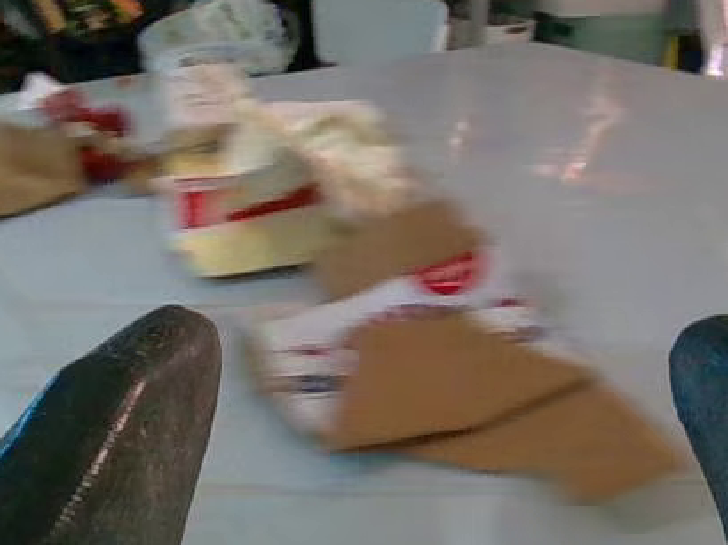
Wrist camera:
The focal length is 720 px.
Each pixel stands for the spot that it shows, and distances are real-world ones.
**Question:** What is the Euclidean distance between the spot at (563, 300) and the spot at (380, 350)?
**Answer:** I'd say 11 centimeters.

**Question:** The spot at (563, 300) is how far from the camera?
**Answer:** I'd say 34 centimeters.

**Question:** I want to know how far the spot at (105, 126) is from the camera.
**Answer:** It's roughly 46 centimeters from the lens.

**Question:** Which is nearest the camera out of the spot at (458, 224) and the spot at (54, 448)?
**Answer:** Pretty sure it's the spot at (54, 448).

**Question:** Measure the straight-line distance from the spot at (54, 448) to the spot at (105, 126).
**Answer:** Estimated: 43 centimeters.

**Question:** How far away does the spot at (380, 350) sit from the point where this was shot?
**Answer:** It's roughly 28 centimeters from the lens.

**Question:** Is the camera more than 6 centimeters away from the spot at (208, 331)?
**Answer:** Yep

